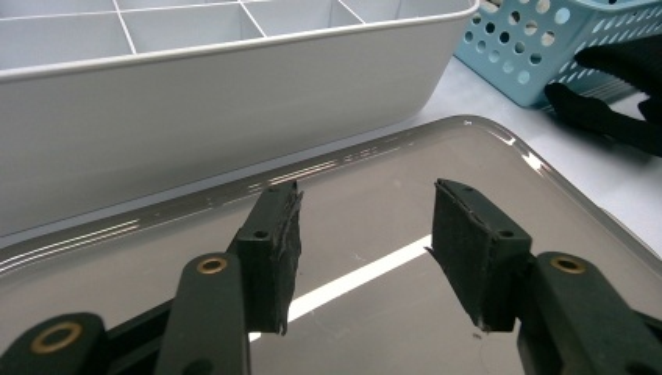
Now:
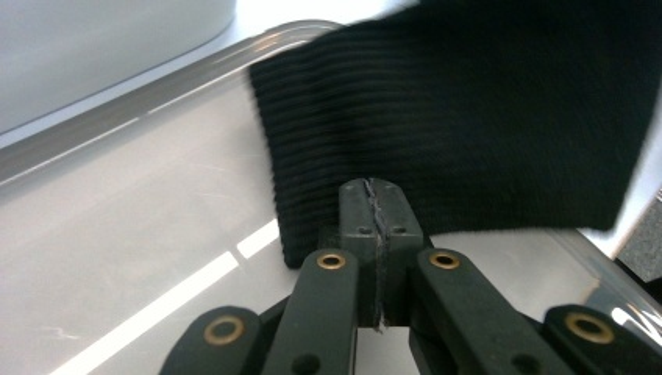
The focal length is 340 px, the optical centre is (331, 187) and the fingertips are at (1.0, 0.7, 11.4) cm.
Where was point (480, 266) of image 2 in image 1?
[606, 275]
